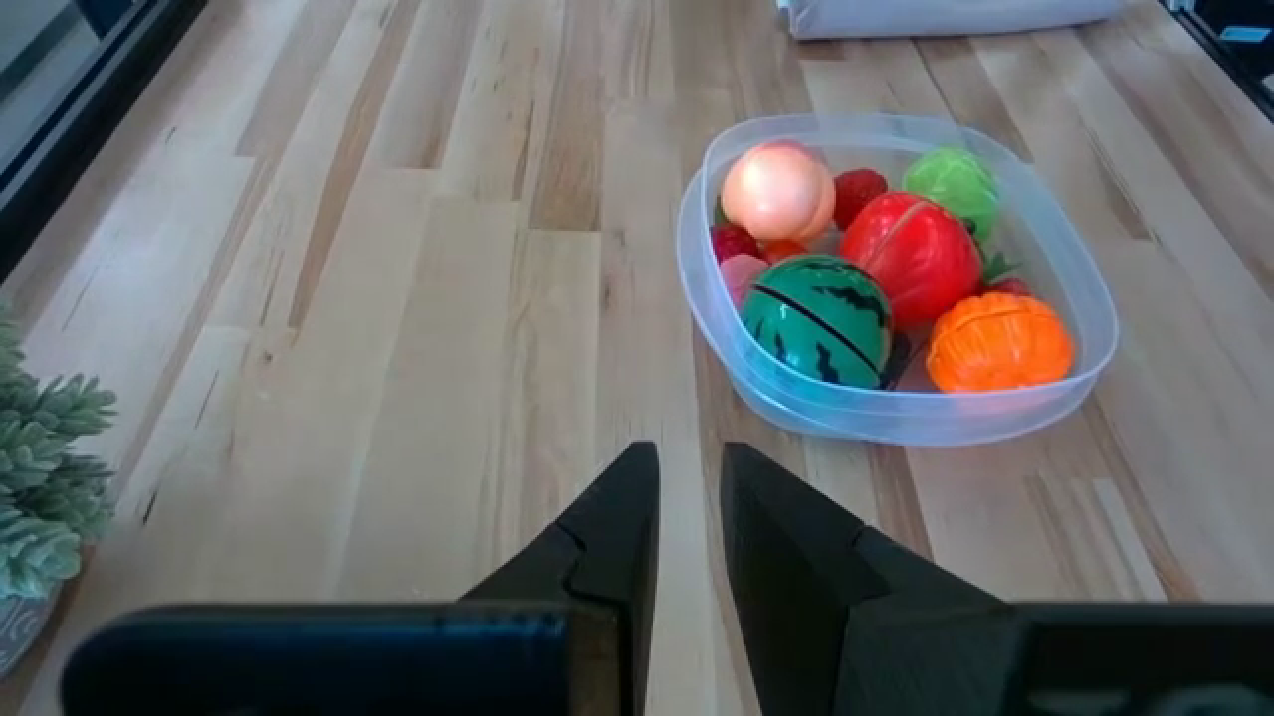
Could you tell me the width of the peach-coloured ball located at (781,187)? No need to be exact. -> 50 mm
Is the breadth of the dark green striped melon ball located at (817,309) smaller than 100 mm? Return a boolean. -> true
If you stretched a string from the light green ball located at (948,178) straight to the peach-coloured ball located at (781,187), how long would it be? No need to be exact. -> 78 mm
Give me the depth of the peach-coloured ball located at (781,187). No need to be exact. -> 287 mm
